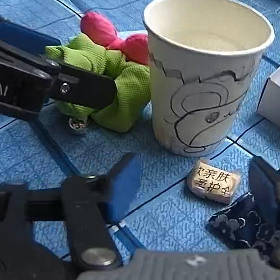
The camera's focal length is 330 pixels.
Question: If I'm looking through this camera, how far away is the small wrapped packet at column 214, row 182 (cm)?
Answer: 20.1

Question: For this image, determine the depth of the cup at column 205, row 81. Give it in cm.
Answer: 17.4

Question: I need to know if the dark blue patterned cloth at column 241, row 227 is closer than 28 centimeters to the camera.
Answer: yes

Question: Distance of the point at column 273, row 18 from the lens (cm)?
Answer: 36.2

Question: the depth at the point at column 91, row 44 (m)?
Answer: 0.225

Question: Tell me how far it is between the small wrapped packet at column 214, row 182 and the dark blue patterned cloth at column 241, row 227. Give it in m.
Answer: 0.034

